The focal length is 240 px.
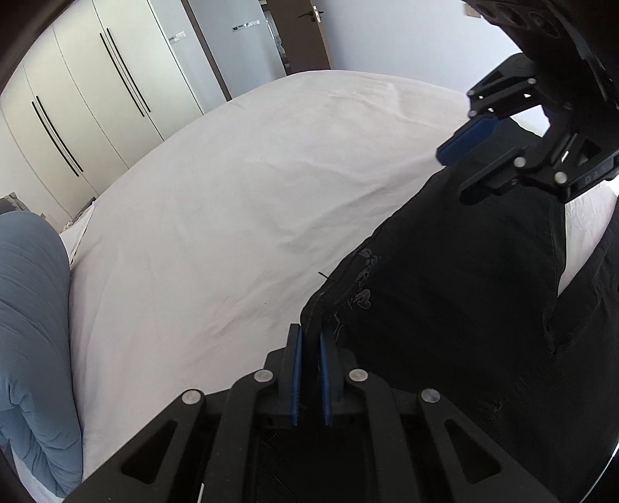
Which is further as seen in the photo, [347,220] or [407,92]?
[407,92]

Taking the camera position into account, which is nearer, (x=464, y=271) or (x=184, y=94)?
(x=464, y=271)

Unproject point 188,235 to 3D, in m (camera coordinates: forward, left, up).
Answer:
(0.345, 0.193, 0.051)

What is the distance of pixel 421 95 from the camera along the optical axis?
44.4 cm

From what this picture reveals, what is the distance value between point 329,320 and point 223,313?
0.171 meters

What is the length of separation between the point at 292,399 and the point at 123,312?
1.202 feet

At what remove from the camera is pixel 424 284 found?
0.185 m

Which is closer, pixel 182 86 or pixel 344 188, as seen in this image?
pixel 344 188

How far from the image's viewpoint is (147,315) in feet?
0.903

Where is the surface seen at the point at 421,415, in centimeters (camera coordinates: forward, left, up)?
(5.7, -3.5, -4.6)

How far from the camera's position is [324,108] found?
1.645 ft

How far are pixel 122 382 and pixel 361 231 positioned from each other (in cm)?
37.5

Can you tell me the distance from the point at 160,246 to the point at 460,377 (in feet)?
1.481

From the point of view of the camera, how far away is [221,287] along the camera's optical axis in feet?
0.883

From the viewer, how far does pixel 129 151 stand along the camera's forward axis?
5.772 feet

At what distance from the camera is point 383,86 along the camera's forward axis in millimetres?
524

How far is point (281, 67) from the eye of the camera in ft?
8.472
